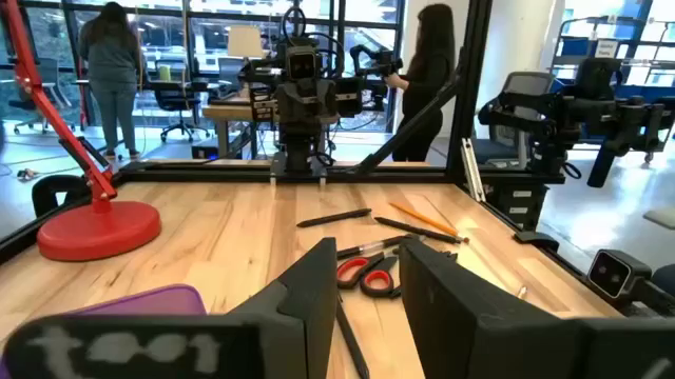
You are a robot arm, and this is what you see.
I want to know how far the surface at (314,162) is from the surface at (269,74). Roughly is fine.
~25 cm
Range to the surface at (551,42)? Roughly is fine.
~372 cm
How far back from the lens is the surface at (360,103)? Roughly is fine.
~60 cm
